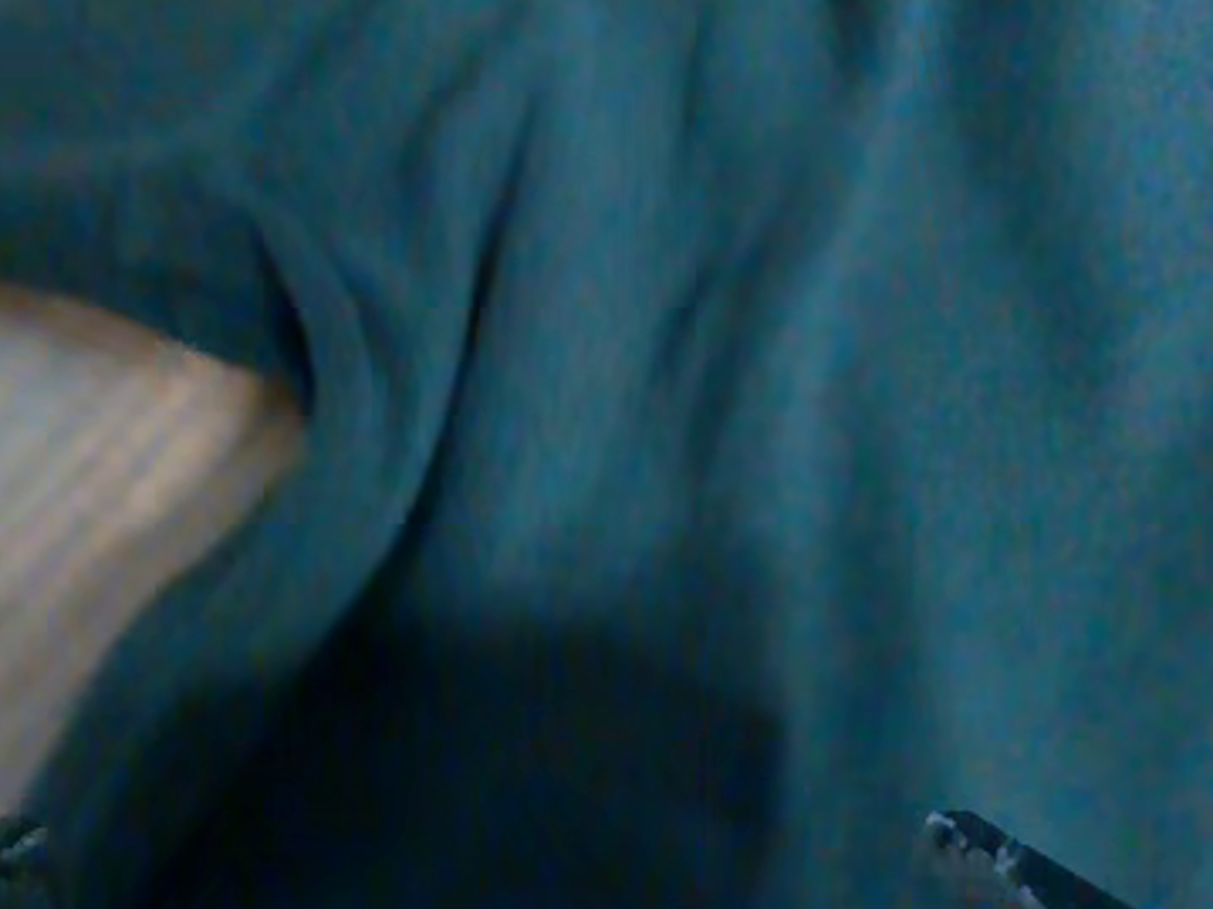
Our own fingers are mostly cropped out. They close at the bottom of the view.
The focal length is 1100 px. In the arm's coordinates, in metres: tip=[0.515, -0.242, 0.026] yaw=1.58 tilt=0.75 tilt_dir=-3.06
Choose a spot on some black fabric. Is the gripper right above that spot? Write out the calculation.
Black fabric: at (873, 258)
Spot straight below the gripper: (495, 859)
Gap right in the image ≈ 0.047 m
Gap up in the image ≈ 0.071 m
Image right, in the arm's axes = (cos(yaw), sin(yaw)) = (cos(1.58), sin(1.58)) = (-0.009, 1.000)
Image up, in the arm's axes = (-sin(yaw), cos(yaw)) = (-1.000, -0.009)
Move = gap right × image right + gap up × image up = 0.047 × (-0.009, 1.000) + 0.071 × (-1.000, -0.009) = (-0.071, 0.046) m
Target = tip + move = (0.515, -0.242) + (-0.071, 0.046) = (0.444, -0.196) m
Distance to move = √((-0.071)² + 0.046²) = 0.085 m
Lined up (within 0.02 m)? 0.085 ≥ 0.02, so no
